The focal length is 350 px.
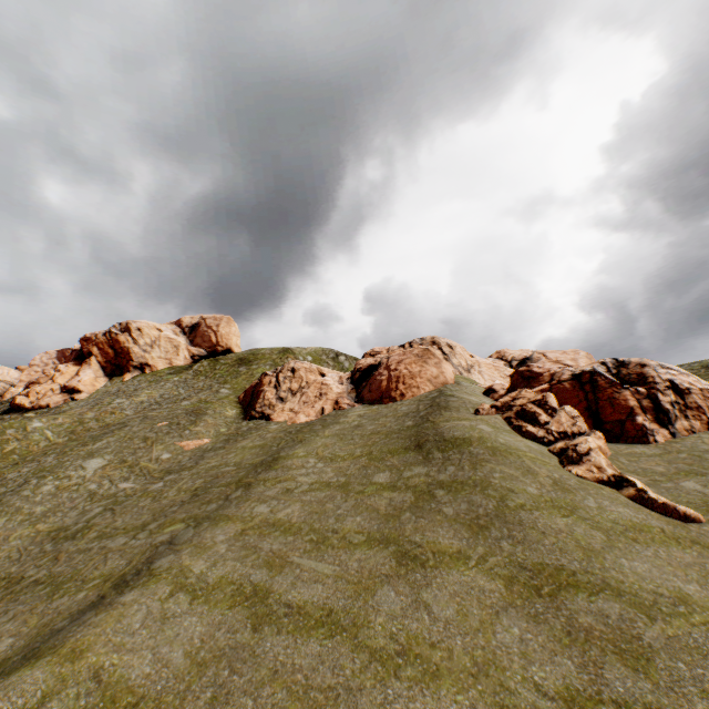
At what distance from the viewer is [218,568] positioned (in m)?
11.4

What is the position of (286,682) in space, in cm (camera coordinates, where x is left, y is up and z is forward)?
(144, -695, 750)

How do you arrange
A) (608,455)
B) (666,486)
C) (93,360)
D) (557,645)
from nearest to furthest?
(557,645), (666,486), (608,455), (93,360)

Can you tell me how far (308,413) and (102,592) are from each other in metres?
20.7

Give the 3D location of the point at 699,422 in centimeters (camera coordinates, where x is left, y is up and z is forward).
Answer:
(-2069, -408, 2125)

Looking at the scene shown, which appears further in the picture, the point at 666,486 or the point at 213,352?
the point at 213,352

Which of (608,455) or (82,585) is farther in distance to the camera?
(608,455)

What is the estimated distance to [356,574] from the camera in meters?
10.5

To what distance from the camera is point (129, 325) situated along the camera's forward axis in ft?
208

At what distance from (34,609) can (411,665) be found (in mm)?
12755

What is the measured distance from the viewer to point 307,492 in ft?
52.4

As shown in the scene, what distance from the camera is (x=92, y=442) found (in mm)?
31312

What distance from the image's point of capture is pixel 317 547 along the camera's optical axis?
11953 millimetres

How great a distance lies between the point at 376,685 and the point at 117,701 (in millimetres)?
5438

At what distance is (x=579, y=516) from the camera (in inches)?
476

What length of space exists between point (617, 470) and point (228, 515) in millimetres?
16626

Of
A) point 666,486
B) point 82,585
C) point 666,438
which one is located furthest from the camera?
point 666,438

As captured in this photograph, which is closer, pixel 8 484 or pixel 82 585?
pixel 82 585

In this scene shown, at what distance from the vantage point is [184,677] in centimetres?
791

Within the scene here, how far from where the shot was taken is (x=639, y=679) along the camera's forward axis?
7.01 meters

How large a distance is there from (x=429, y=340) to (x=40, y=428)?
51403mm

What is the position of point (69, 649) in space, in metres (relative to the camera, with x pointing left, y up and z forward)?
(6.86, -7.10, 8.52)

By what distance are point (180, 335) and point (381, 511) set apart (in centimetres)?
6446
